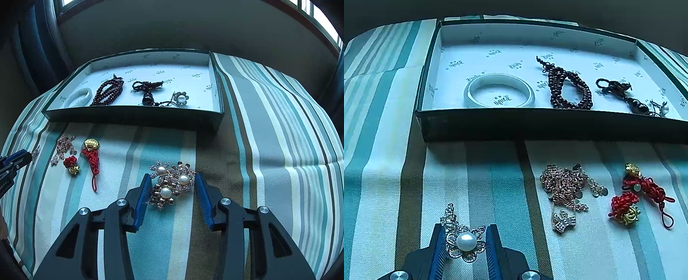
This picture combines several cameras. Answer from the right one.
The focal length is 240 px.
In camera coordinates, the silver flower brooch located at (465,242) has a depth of 11.3 centimetres.
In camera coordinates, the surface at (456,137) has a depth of 18.8 centimetres.
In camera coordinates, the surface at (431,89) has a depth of 22.2 centimetres.
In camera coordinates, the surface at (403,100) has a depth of 22.6 centimetres.
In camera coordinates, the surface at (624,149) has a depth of 21.5 centimetres.
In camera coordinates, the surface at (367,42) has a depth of 37.3 centimetres.
